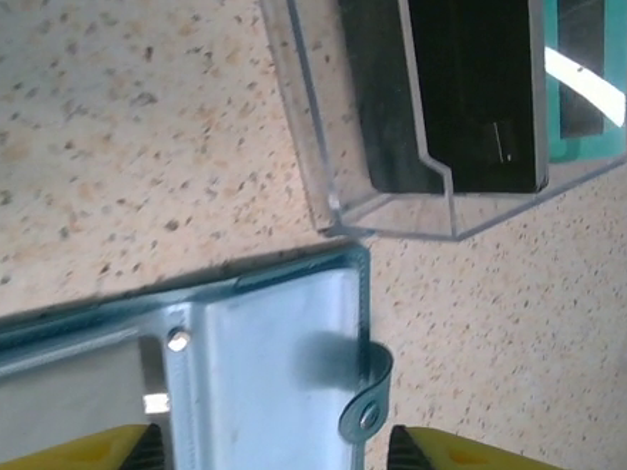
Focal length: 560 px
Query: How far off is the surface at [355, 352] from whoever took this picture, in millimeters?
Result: ~209 millimeters.
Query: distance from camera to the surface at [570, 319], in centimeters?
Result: ~32.7 centimeters.
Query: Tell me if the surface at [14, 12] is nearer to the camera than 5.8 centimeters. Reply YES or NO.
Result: NO.
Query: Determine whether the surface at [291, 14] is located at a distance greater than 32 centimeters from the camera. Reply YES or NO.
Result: NO.
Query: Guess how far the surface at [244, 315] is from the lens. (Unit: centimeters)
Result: ~17.4 centimeters.
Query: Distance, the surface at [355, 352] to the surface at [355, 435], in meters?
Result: ~0.030 meters.
